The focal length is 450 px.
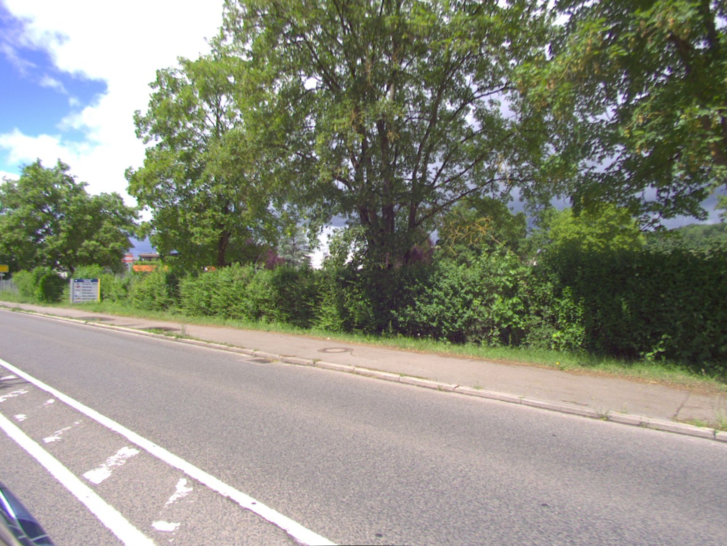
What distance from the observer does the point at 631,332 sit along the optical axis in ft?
27.5

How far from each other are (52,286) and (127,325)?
2127cm

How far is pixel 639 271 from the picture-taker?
27.5 feet

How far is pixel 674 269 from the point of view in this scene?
7.87m

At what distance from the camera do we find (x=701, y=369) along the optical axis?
7604 millimetres

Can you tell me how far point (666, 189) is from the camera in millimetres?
9821

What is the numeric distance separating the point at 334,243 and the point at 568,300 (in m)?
5.39

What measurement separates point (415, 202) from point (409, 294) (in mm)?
3496

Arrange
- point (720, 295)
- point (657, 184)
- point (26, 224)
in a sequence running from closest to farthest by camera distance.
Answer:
point (720, 295), point (657, 184), point (26, 224)

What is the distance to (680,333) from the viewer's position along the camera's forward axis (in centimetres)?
789

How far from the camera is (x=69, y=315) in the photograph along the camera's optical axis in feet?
71.0

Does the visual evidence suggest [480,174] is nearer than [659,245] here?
No

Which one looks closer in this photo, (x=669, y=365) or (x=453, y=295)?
(x=669, y=365)

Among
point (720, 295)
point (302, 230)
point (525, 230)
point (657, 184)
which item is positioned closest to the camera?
point (720, 295)

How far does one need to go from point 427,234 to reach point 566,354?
4.22 metres

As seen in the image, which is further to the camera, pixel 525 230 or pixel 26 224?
pixel 26 224

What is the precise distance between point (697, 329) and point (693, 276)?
0.86 m

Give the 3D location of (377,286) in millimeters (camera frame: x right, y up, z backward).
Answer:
(384, -382, -12616)

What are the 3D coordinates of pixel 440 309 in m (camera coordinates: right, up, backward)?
(1.87, -0.85, -10.98)

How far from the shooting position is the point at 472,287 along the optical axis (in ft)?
34.6

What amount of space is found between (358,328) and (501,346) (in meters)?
4.26

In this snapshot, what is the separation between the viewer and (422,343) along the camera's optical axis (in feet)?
34.2

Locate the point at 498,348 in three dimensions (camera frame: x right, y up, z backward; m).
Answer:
(2.77, -1.52, -9.34)
